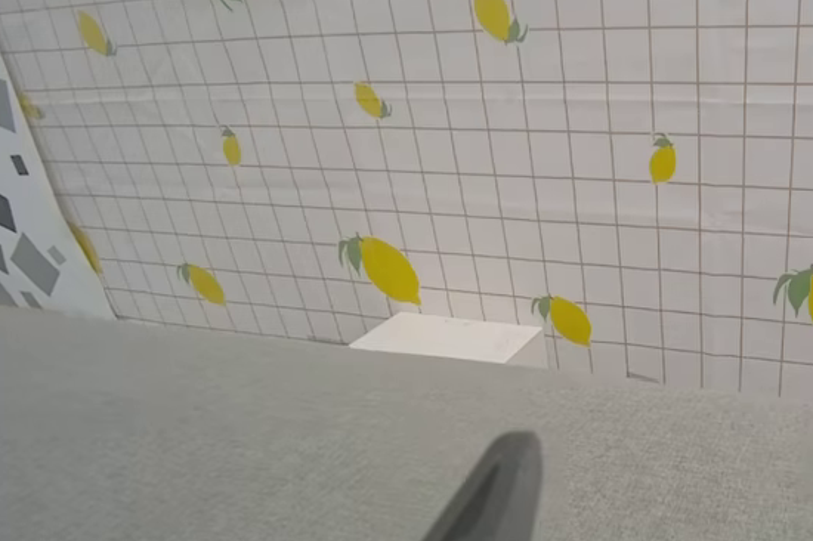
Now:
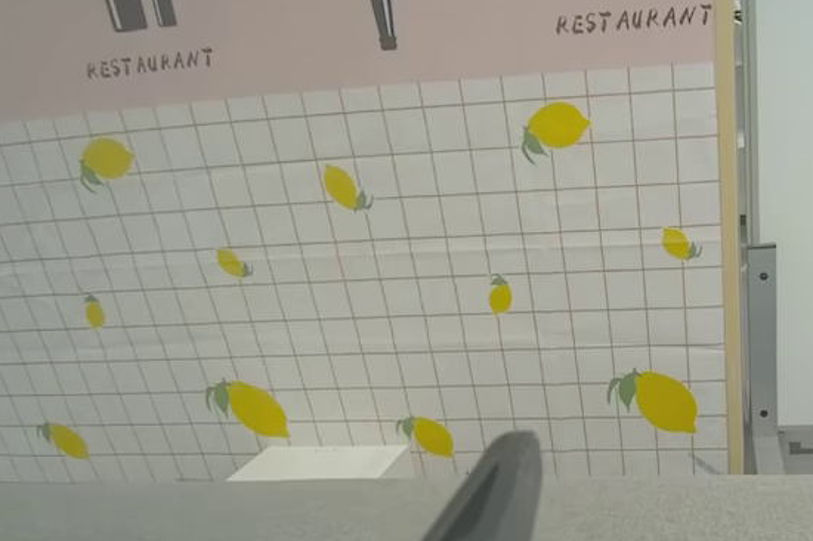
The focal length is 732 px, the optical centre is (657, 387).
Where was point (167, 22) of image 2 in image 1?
out of view
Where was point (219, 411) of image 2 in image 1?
[351, 268]
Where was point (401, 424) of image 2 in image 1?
[537, 303]
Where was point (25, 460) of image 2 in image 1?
[167, 299]
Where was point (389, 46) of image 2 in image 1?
out of view
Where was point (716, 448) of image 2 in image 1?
out of view
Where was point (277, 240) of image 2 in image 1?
[418, 76]
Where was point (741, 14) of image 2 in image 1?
out of view
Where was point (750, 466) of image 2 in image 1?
out of view
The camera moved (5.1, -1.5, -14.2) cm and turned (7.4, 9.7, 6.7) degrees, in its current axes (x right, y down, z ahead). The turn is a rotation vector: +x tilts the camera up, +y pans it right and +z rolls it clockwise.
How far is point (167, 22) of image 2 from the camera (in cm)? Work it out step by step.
Match in image 1: out of view, so can't triangulate
Estimated depth ≈ 84.4 cm
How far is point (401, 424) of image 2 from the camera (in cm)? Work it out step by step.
Match in image 1: (537, 303)
Lens distortion: small
Without the rotation = (537, 303) rotated by (-7.4, -9.7, -6.7) degrees = (402, 419)
Parallax in y = 419 − 424 = -5 px, too small to triangulate
Estimated depth ≈ 103.3 cm
